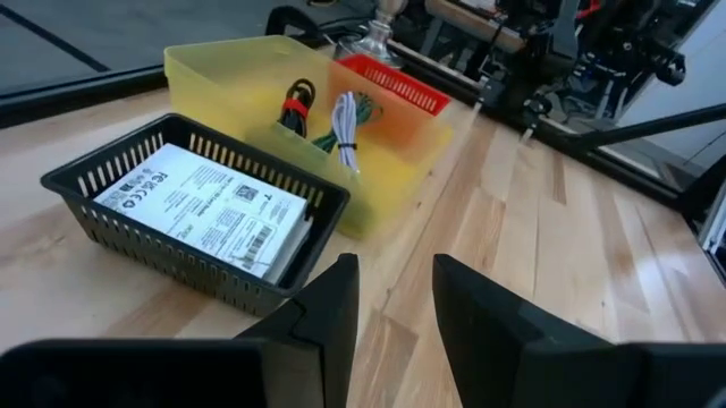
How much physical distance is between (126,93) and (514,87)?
0.61 metres

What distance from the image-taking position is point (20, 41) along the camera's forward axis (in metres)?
1.83

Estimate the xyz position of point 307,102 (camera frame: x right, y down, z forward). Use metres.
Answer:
(-0.069, -0.127, 0.442)

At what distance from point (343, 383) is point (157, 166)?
236mm

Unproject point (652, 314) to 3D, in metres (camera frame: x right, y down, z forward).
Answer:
(0.312, 0.116, 0.394)

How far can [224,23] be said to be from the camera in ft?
9.70

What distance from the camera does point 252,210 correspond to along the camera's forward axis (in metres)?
0.26

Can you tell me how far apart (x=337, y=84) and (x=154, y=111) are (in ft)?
0.68

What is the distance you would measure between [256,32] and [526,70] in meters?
2.96

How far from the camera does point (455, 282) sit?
3.35 inches

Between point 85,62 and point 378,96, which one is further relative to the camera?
point 85,62

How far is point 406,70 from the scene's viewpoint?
0.74m

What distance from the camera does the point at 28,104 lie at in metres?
0.30

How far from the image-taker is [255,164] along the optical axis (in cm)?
28.7

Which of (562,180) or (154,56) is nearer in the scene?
(562,180)

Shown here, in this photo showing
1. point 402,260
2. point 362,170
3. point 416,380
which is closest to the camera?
point 416,380

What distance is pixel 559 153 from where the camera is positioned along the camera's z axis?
698 mm

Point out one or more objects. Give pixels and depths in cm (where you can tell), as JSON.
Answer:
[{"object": "black cable", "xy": [297, 104]}, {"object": "white labelled pack", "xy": [210, 206], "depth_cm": 24.5}]
